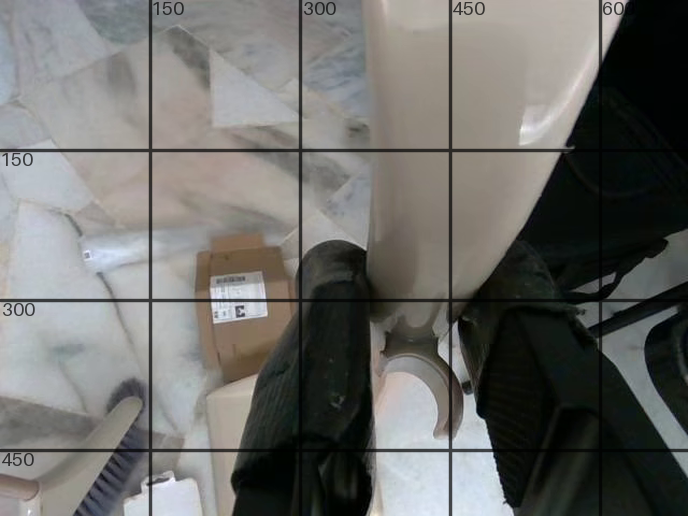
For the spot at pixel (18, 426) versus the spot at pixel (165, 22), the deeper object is the spot at pixel (165, 22).
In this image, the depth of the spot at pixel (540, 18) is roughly 0.067 m.
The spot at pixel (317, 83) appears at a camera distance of 1.100 m.
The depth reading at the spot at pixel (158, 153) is 0.916 m.
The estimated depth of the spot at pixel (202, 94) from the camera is 1.009 m.
